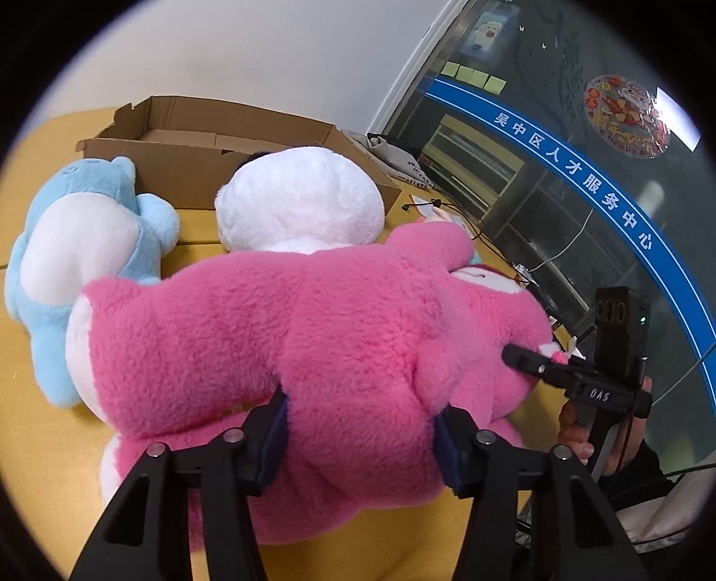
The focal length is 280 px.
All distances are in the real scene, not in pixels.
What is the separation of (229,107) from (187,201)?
34.9cm

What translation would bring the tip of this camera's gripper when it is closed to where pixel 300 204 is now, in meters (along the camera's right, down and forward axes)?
(-0.044, -0.113, 0.062)

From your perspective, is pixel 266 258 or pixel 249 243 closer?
pixel 266 258

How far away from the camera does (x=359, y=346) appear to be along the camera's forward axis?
98 mm

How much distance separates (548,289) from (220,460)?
92.0 centimetres

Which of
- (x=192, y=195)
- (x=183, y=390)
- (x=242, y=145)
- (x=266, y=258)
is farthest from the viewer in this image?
(x=242, y=145)

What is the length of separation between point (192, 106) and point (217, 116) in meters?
0.065

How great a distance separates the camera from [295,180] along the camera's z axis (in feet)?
0.619

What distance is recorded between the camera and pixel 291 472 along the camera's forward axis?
0.091 metres

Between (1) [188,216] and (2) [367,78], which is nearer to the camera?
(1) [188,216]

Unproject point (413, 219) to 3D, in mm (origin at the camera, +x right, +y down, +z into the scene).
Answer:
(118, -199, 577)

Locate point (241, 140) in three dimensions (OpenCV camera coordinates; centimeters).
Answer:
(-25.6, -36.8, 47.6)

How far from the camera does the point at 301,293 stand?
0.106 m

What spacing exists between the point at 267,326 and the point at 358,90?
1151 millimetres

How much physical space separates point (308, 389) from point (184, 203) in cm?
28.7

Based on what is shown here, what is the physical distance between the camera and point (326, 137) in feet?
1.894

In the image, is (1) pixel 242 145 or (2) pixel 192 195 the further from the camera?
(1) pixel 242 145

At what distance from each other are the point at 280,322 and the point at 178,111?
1.938ft

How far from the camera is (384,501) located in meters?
0.093

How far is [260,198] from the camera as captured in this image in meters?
0.188

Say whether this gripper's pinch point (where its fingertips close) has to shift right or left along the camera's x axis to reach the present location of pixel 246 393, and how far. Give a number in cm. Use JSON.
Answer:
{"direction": "left", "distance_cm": 4.5}

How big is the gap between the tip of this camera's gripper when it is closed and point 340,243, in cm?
12.1

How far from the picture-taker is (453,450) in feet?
0.240

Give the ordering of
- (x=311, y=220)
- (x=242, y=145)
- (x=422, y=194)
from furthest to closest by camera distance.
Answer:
1. (x=422, y=194)
2. (x=242, y=145)
3. (x=311, y=220)

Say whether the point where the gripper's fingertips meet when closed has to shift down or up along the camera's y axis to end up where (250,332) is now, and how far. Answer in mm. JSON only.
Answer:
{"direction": "up", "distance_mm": 26}

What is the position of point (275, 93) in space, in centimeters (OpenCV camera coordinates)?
(-29.7, -76.6, 71.9)

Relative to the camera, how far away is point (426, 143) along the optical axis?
0.986 metres
